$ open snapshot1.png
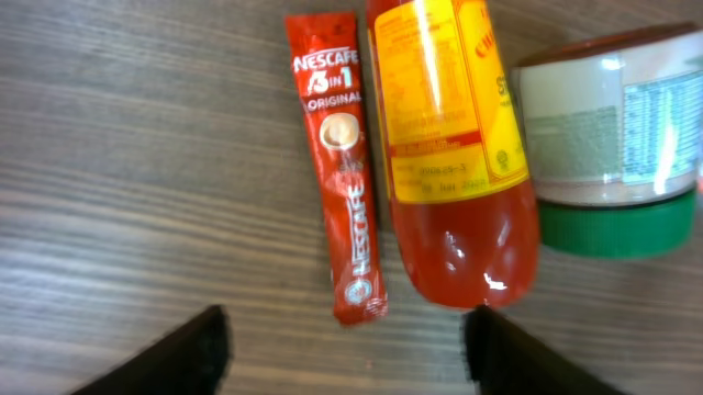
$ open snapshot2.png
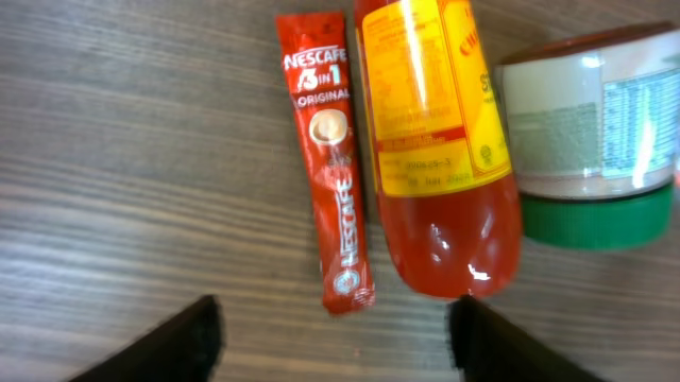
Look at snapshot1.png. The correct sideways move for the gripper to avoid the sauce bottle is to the left.
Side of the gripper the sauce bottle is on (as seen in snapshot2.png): right
